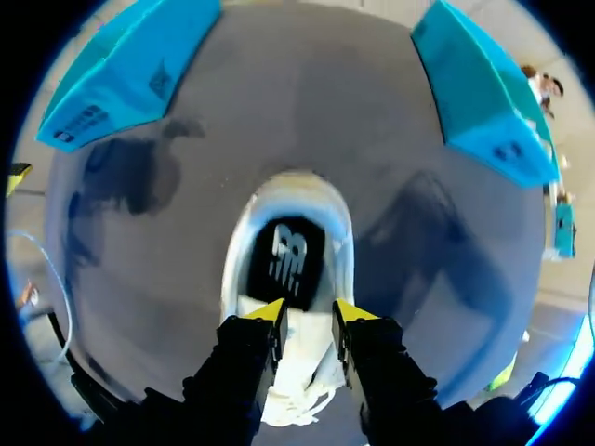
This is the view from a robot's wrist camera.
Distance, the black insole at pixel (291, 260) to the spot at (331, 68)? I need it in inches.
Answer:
roughly 10 inches
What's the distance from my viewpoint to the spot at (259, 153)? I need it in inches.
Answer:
roughly 8 inches
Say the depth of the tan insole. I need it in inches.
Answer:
tan insole not found
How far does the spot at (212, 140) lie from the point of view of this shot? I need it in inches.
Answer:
roughly 8 inches
